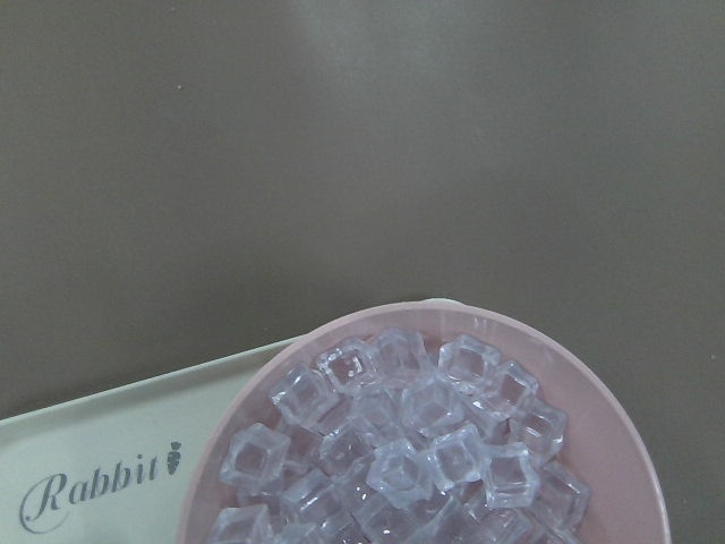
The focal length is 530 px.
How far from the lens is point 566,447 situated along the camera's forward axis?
266mm

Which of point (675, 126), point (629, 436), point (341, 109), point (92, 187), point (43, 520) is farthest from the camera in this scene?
point (675, 126)

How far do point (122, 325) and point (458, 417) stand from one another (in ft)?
0.648

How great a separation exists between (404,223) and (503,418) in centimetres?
13.8

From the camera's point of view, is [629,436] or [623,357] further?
[623,357]

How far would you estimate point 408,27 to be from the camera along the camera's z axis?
0.370m

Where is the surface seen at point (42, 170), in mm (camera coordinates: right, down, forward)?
(-195, -64, 320)

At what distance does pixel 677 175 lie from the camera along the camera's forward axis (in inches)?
14.65

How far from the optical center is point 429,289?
13.14 inches

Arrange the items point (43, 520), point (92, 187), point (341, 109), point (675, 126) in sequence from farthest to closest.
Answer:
point (675, 126)
point (341, 109)
point (92, 187)
point (43, 520)

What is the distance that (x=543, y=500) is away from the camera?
10.16 inches

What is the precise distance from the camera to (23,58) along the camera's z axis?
13.07 inches

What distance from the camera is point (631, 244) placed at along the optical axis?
1.171 ft

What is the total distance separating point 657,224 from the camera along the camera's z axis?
362 mm

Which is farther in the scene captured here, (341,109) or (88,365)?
(341,109)

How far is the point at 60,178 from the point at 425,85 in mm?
241

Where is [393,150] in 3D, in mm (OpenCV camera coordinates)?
(20, -83, 350)

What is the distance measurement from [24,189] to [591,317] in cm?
36.2

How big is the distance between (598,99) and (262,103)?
0.237 metres

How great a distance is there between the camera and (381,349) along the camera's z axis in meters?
0.253

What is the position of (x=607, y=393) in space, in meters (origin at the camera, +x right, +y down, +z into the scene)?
(0.105, 0.051, 0.226)

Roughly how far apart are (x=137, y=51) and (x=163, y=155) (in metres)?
0.075

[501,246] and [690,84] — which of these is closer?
[501,246]
